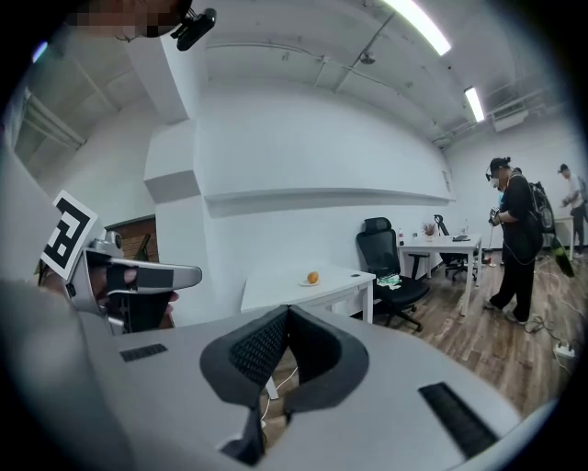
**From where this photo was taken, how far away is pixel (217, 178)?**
Close to 97 centimeters.

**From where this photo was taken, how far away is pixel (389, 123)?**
Close to 168 centimeters.

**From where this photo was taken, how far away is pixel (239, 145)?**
Close to 103 centimeters.

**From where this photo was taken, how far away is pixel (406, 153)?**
Close to 171 centimeters.

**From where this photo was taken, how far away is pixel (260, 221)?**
Close to 120 centimeters.

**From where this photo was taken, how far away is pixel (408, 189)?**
Close to 159 centimeters.

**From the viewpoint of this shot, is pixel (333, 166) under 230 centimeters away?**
Yes.

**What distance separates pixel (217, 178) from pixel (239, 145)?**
Close to 36 centimeters.

